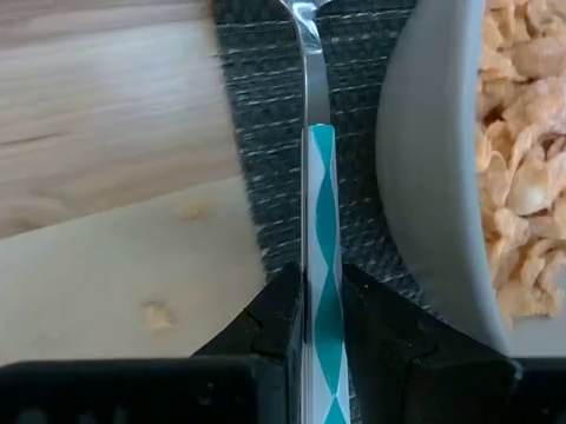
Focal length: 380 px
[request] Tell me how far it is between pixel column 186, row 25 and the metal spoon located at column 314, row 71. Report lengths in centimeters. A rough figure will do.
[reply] ~4cm
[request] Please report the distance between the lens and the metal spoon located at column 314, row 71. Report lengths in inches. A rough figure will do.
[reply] ~5in
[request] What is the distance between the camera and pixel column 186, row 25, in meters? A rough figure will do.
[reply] ~0.11m
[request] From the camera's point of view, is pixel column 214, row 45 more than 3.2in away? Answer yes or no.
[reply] yes
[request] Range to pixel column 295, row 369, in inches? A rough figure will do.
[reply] ~3in
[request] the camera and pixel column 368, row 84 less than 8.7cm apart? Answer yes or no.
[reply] no
